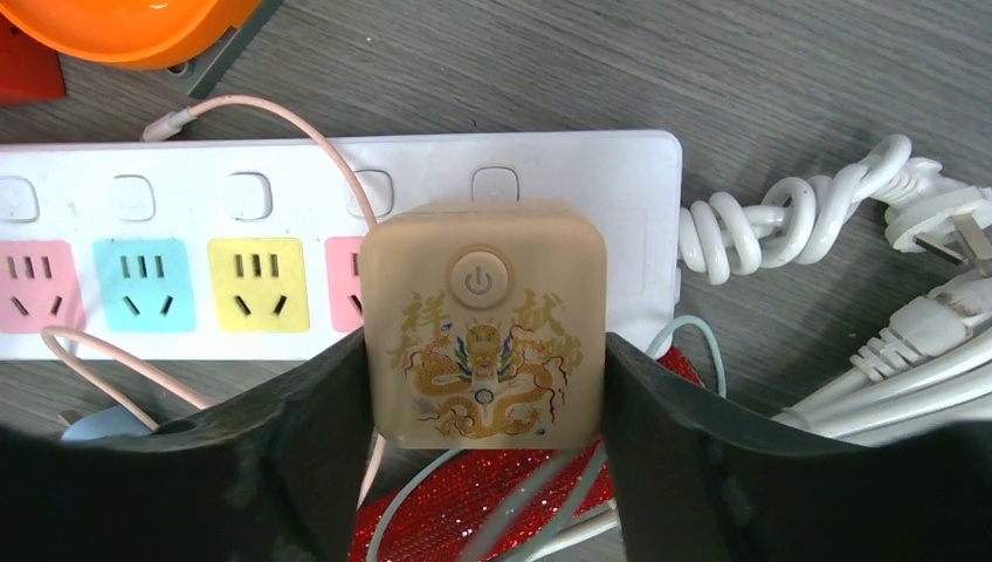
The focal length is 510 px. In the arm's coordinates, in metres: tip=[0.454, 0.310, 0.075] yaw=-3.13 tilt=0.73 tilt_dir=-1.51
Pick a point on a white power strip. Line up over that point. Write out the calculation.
White power strip: pixel (143, 207)
Where the gripper would land: (488, 339)
Error right in the image ~ -0.122 m
Error up in the image ~ 0.038 m
Image right, in the arm's axes = (cos(yaw), sin(yaw)) = (cos(-3.13), sin(-3.13)) = (-1.000, -0.012)
Image up, in the arm's axes = (-sin(yaw), cos(yaw)) = (0.012, -1.000)
Move = error right * image right + error up * image up = -0.122 * (-1.000, -0.012) + 0.038 * (0.012, -1.000) = (0.122, -0.037) m
Goal = tip + move = (0.454, 0.310) + (0.122, -0.037) = (0.576, 0.273) m
Distance to move = sqrt(0.122**2 + (-0.037)**2) = 0.127 m
Lined up before the move (within 0.02 m)? 0.127 >= 0.02, so no
